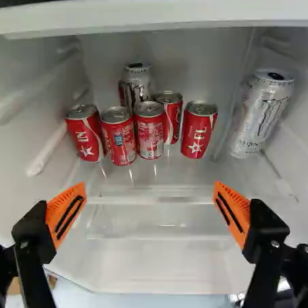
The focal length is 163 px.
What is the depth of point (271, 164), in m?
0.31
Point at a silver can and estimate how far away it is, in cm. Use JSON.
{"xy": [136, 76], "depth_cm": 28.6}
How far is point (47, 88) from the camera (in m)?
0.25
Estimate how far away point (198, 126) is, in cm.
27.8
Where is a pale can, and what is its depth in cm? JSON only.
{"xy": [260, 113], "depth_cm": 25.5}
